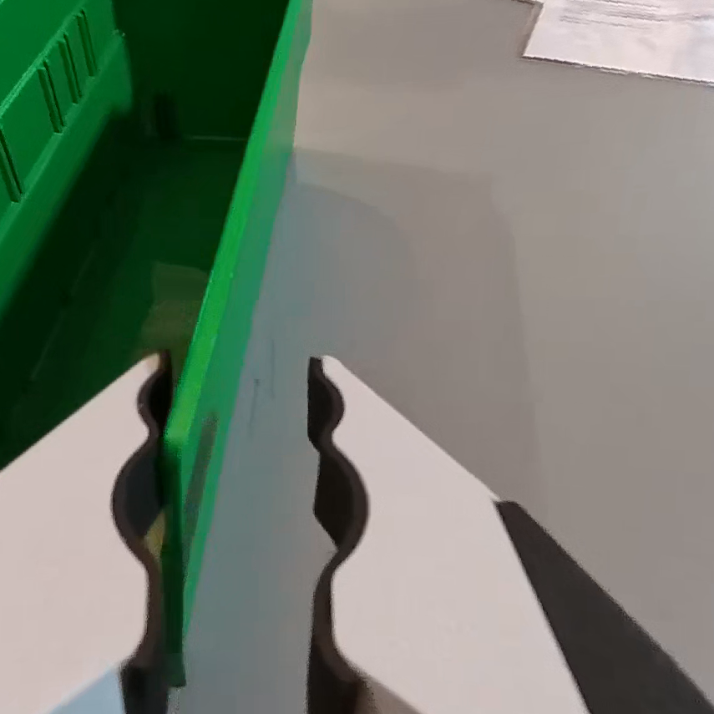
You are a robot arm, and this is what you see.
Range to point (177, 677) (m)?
That's 0.157 m.

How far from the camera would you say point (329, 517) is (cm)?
Its depth is about 11.0 cm.

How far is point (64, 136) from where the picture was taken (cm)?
Depth: 25.2 cm.

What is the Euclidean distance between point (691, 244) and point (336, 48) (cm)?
Approximately 24.1 cm.

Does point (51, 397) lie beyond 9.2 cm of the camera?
yes

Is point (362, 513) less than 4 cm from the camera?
no

